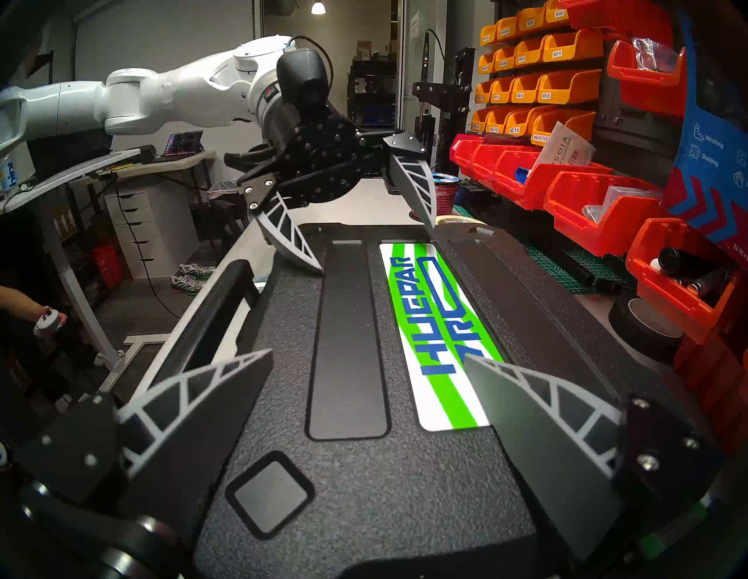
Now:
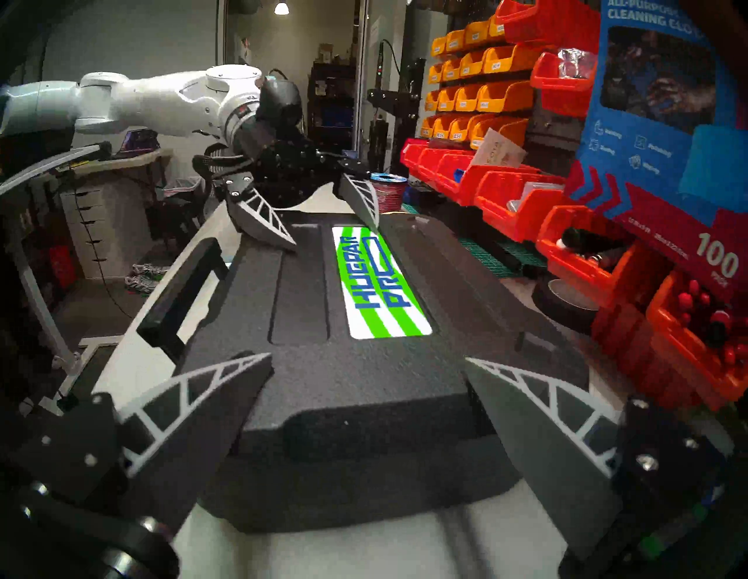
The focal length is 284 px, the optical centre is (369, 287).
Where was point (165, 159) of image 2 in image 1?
[209, 161]
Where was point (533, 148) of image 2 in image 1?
[602, 145]
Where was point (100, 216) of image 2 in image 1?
[146, 218]
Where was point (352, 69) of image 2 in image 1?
[392, 65]
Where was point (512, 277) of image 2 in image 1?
[585, 294]
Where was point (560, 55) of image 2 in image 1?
[635, 45]
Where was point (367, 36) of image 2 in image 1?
[407, 31]
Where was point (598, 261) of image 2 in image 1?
[698, 289]
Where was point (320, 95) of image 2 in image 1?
[360, 93]
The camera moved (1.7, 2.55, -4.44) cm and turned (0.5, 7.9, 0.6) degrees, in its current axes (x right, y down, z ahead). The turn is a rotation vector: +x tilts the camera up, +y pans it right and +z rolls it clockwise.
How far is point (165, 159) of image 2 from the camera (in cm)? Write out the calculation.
Same point in image 1: (209, 161)
Lens distortion: too large to triangulate
Estimated depth ~ 201.5 cm
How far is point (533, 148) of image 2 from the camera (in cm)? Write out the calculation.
Same point in image 1: (602, 145)
Lens distortion: too large to triangulate
Estimated depth ~ 51.2 cm
